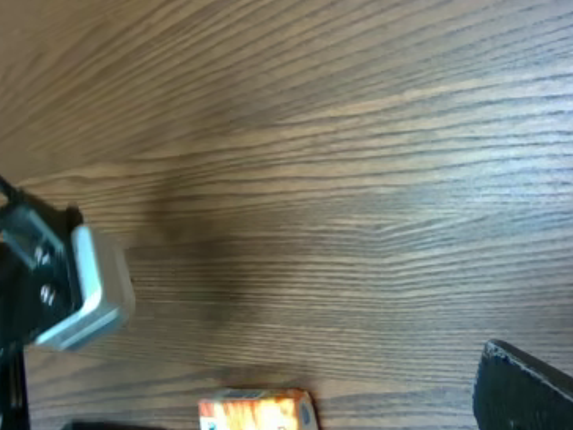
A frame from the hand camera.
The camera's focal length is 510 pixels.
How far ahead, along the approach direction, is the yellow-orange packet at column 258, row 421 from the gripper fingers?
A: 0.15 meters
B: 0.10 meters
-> A
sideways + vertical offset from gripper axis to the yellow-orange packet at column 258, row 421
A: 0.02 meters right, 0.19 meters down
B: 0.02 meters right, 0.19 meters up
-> A
